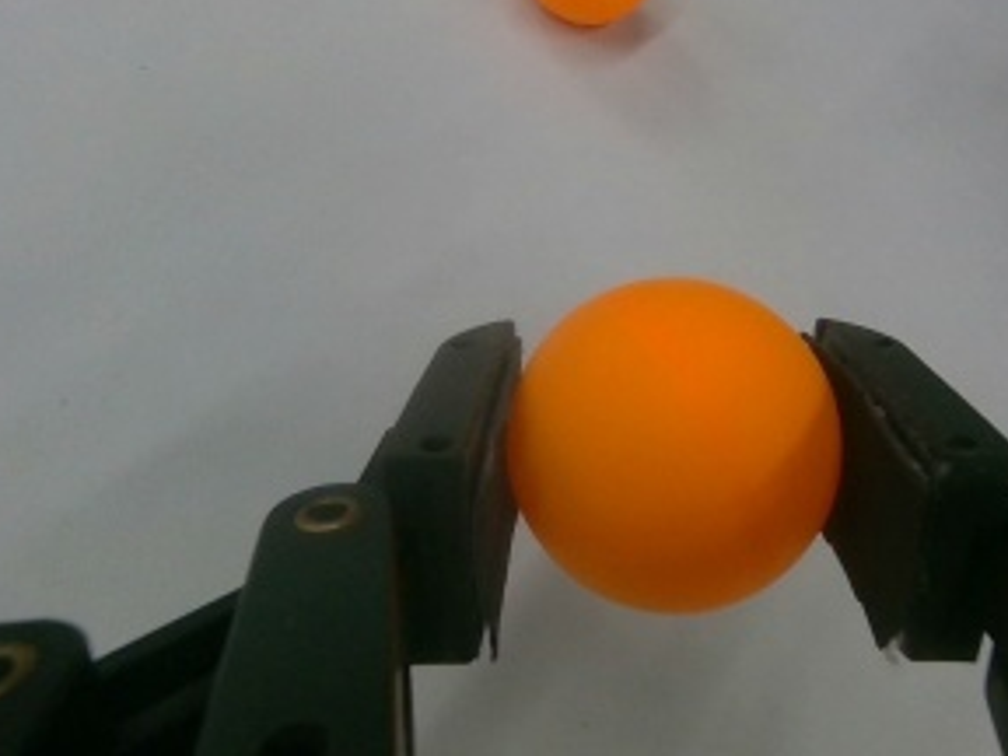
will need to grip the orange ball at (677, 414), how wide is it
A: 34 millimeters
B: 15 millimeters
C: 3 millimeters
D: 7 millimeters
A
Range to the orange ball at (677, 414)?
A: 68 millimeters
B: 47 millimeters
C: 100 millimeters
D: 32 millimeters
A
